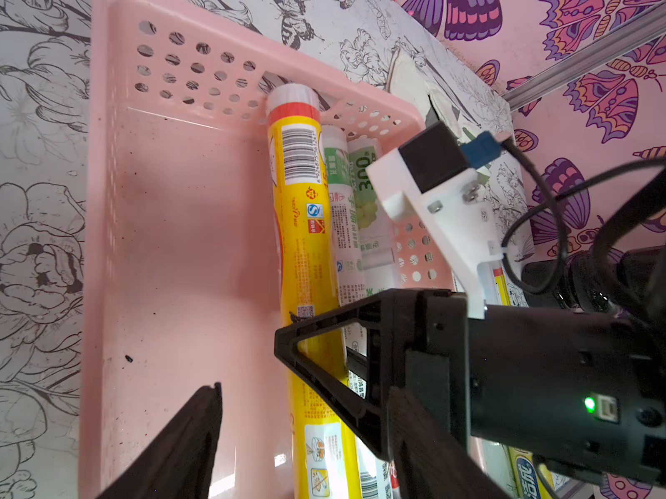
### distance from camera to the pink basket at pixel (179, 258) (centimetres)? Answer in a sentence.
The distance between the lens and the pink basket at pixel (179, 258) is 19.2 cm.

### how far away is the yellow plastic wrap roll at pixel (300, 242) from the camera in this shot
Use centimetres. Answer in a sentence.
The distance between the lens and the yellow plastic wrap roll at pixel (300, 242) is 17.3 cm.

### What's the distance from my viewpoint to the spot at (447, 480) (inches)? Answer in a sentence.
The distance between the lens and the spot at (447, 480) is 2.8 in.

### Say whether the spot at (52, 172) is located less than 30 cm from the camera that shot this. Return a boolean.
True

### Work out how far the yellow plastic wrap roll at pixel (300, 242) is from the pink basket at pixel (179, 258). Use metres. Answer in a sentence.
The yellow plastic wrap roll at pixel (300, 242) and the pink basket at pixel (179, 258) are 0.092 m apart.

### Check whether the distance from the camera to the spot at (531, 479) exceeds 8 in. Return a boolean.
True

